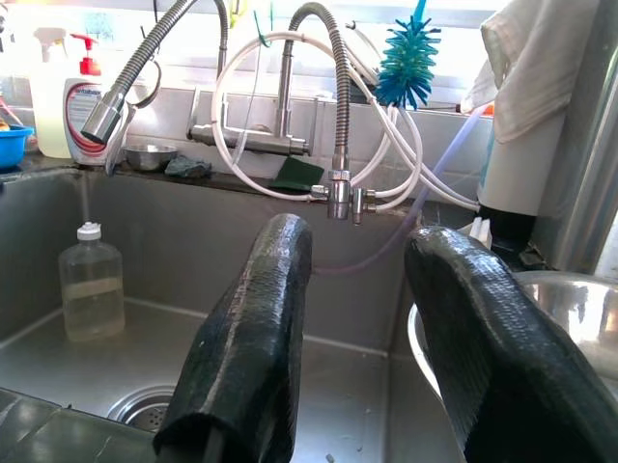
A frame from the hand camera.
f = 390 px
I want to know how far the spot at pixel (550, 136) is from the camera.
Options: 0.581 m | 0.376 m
0.376 m

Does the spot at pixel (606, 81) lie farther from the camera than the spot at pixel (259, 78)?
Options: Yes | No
No

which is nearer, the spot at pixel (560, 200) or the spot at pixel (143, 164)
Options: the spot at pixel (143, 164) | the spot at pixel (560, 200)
the spot at pixel (560, 200)

